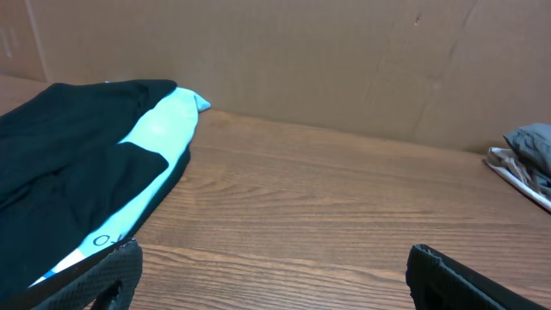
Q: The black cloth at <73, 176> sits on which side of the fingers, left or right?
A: Left
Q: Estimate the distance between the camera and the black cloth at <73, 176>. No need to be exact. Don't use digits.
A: Twenty-nine centimetres
